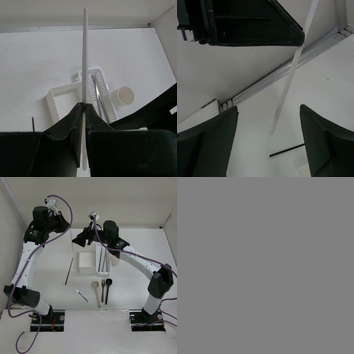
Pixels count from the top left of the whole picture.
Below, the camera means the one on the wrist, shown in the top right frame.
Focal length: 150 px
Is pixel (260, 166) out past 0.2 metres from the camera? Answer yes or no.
yes

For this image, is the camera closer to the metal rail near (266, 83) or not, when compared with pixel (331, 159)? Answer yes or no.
no

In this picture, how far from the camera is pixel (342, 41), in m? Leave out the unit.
0.590

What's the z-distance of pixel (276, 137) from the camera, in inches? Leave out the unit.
19.1

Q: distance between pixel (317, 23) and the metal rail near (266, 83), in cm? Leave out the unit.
36.9

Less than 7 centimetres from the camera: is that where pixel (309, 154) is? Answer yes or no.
no

